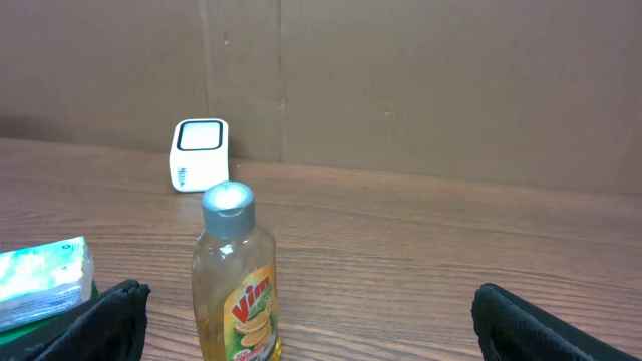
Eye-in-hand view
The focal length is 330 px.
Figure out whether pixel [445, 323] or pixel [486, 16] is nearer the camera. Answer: pixel [445, 323]
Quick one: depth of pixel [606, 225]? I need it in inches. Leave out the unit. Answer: 18.9
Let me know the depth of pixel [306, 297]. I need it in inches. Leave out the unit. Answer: 13.2
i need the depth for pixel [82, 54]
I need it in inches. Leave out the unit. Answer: 25.0
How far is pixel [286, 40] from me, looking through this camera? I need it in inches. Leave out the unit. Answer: 21.9
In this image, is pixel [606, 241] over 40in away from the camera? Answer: no
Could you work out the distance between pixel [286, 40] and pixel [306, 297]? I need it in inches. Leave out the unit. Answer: 16.7
